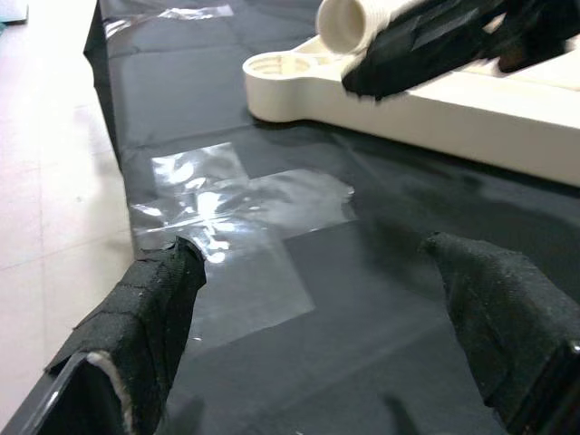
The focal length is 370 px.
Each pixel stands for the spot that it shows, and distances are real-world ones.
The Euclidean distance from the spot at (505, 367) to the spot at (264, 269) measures 0.13 m.
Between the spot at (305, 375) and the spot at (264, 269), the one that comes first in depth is the spot at (305, 375).
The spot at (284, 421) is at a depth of 0.14 m.
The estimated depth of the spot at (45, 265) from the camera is 1.15 m.
